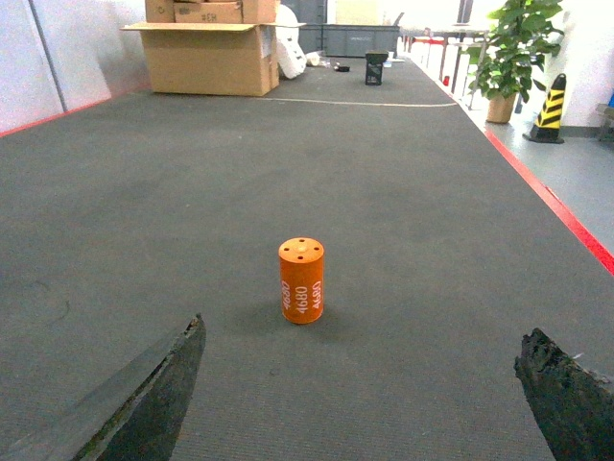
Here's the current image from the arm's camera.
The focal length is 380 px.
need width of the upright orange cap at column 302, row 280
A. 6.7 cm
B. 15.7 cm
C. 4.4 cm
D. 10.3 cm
C
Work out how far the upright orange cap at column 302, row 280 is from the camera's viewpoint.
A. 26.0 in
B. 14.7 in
B
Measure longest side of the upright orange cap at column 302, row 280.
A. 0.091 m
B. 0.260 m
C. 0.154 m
A
